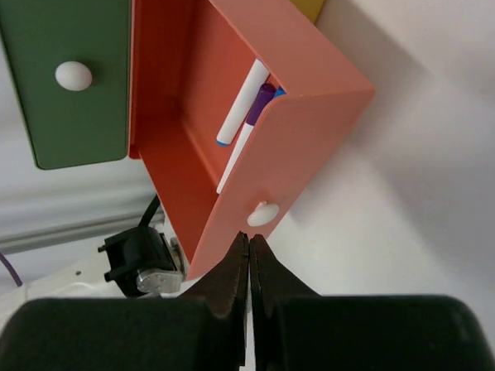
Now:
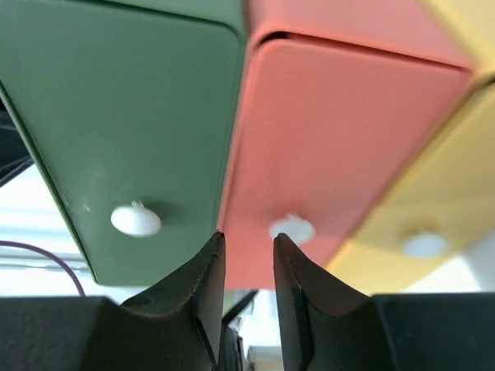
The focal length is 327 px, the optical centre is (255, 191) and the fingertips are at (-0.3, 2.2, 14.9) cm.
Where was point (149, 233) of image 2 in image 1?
[83, 86]
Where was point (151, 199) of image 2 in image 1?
[81, 57]
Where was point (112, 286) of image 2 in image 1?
[51, 168]
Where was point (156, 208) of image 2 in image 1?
[87, 64]
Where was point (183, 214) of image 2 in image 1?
[105, 71]
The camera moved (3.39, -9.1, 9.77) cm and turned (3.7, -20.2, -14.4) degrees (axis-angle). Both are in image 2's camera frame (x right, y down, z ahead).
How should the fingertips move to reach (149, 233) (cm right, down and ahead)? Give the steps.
Same point in image 1: (83, 86)
Lens distortion: small
Without the rotation = (83, 86) rotated by (-3.7, 20.2, 14.4) degrees = (237, 96)
Parallax in y = 96 - 233 = -137 px
Pixels from centre = 96 - 191 = -95 px
Depth = (focal length * move down - pixels from centre * move ahead) / parallax = (327 * (-9.1) - (-95) * 9.77) / (-137) = (-2975.7 - (-928.15)) / (-137) = -2047.55 / (-137) = 14.9 cm
Right of the camera = (x - centre x) * depth / focal length = (149 - 255) * 14.9 / 327 = -4.8 cm
Down from the camera = (y - centre y) * depth / focal length = (233 - 191) * 14.9 / 327 = 1.9 cm
Offset = (right, down, depth) - fingertips = (-4.8, 1.9, 14.9) - (-0.3, 2.2, 14.9) = (-4.5, -0.3, 0.0) cm
Would closing now pinch that exact spot? maybe
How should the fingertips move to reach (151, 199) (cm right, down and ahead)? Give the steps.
Same point in image 1: (81, 57)
Lens distortion: small
Without the rotation = (81, 57) rotated by (-3.7, 20.2, 14.4) degrees = (242, 71)
Parallax in y = 71 - 199 = -128 px
Pixels from centre = 71 - 191 = -120 px
Depth = (focal length * move down - pixels from centre * move ahead) / parallax = (327 * (-9.1) - (-120) * 9.77) / (-128) = (-2975.7 - (-1172.4)) / (-128) = -1803.3 / (-128) = 14.1 cm
Right of the camera = (x - centre x) * depth / focal length = (151 - 255) * 14.1 / 327 = -4.5 cm
Down from the camera = (y - centre y) * depth / focal length = (199 - 191) * 14.1 / 327 = 0.3 cm
Offset = (right, down, depth) - fingertips = (-4.5, 0.3, 14.1) - (-0.3, 2.2, 14.9) = (-4.2, -1.9, -0.8) cm
Would closing now pinch that exact spot? maybe
